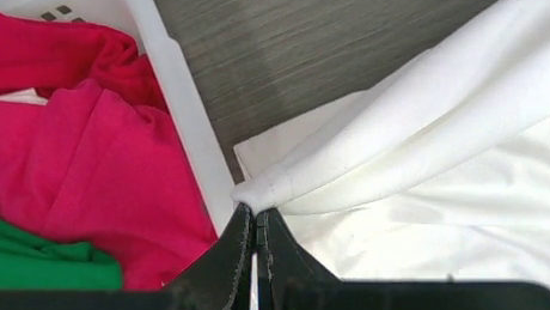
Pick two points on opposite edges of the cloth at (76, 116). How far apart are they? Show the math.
Physical size ≈ 12.7 cm
Edge pixels: (18, 226), (122, 33)
Size in the image = √((122 − 18)² + (226 − 33)²) = 219 px
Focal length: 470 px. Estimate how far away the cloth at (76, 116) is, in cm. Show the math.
Depth = focal length × physical size ÷ size in the image = 470 × 12.7 ÷ 219 = 27.3 cm
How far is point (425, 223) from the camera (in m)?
0.320
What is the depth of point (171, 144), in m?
0.252
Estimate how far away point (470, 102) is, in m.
0.176
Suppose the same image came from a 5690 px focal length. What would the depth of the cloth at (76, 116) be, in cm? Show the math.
Depth = focal length × physical size ÷ size in the image = 5690 × 12.7 ÷ 219 = 330.0 cm
